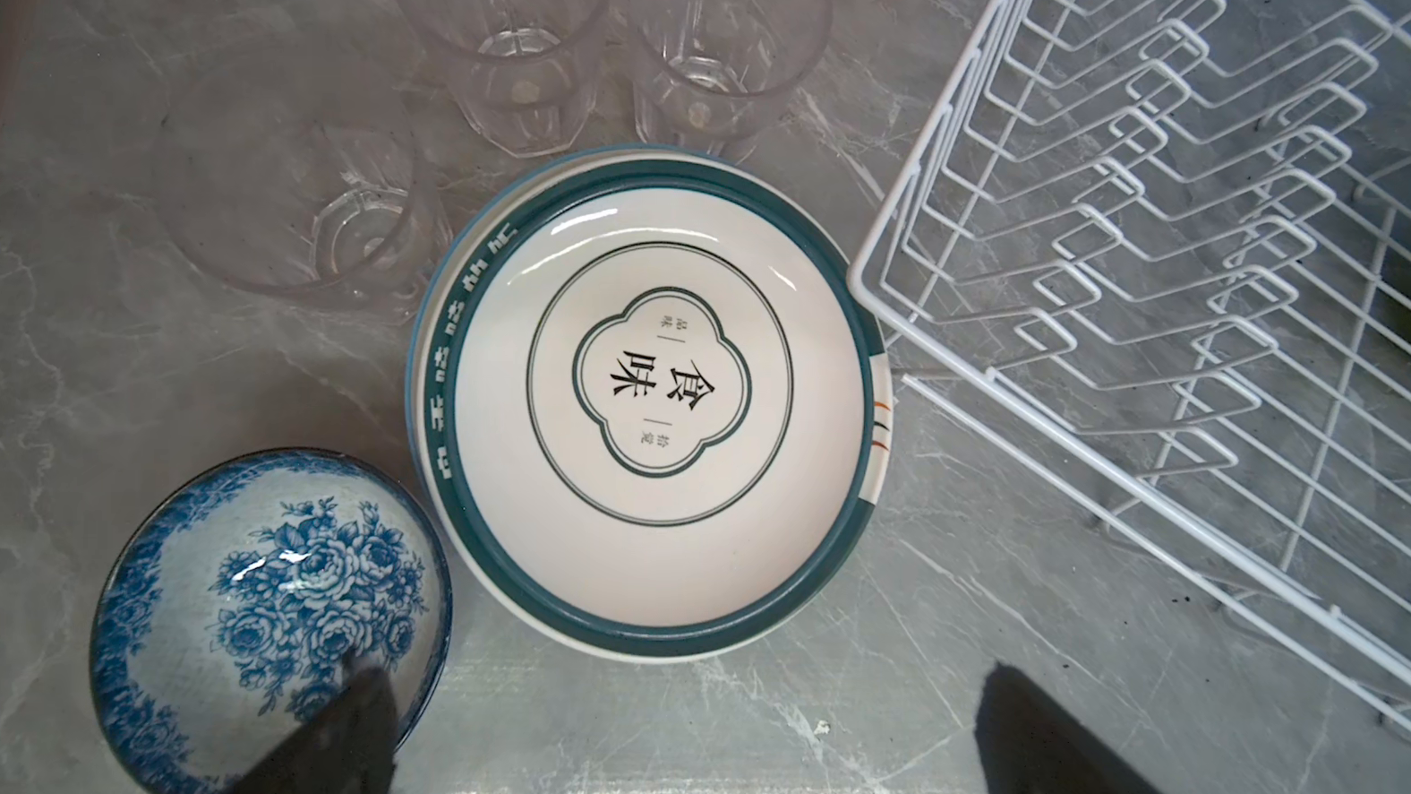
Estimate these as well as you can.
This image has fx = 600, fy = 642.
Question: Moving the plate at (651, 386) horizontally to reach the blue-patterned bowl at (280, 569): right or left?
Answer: left

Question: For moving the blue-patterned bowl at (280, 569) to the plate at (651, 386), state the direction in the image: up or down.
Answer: up

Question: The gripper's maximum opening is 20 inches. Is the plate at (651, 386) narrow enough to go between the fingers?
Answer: yep

